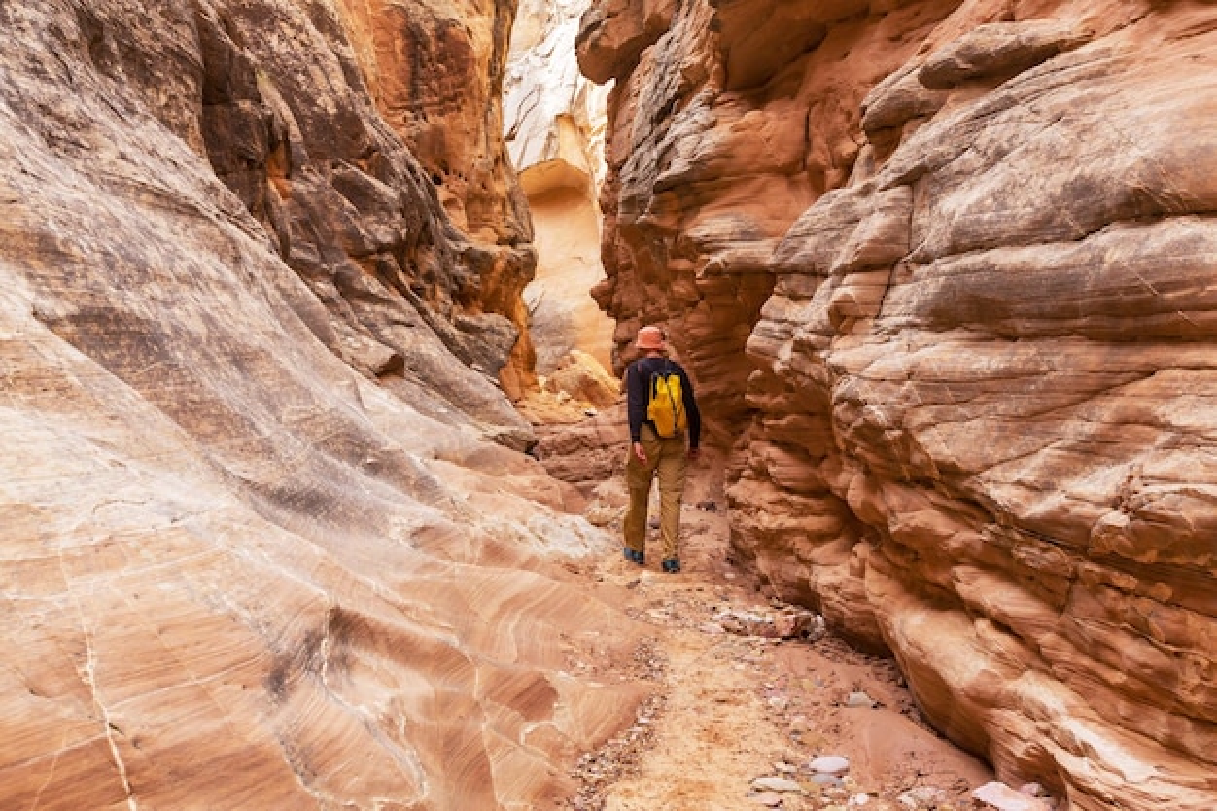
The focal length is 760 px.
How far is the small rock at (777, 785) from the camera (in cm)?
367.6
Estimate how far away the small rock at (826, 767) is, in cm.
388.6
